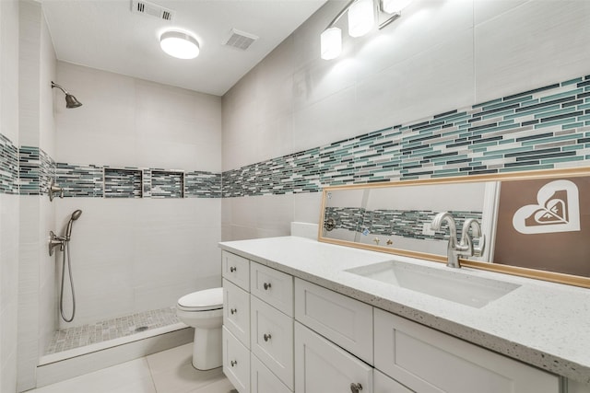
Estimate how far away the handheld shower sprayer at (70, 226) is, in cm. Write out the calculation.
Opposite edges: (80, 209), (66, 240)
Real size ≈ 29.4 cm
Size in pixels = √((80 − 66)² + (240 − 209)²) = 34 px
Focal length ≈ 280 px
Depth = focal length × real size ÷ size in pixels = 280 × 29.4 ÷ 34 = 242.1 cm
